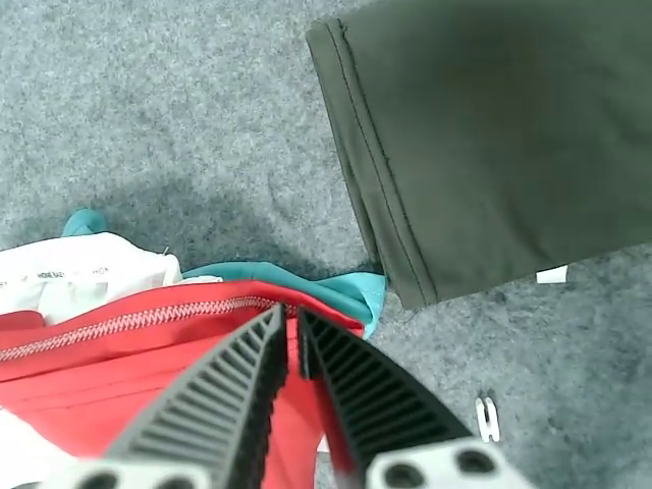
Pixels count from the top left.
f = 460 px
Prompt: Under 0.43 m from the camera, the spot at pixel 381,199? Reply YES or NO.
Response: YES

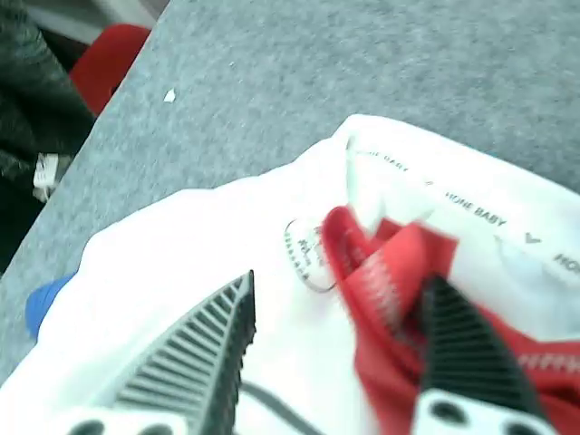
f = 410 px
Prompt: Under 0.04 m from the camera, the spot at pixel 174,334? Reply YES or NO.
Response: NO

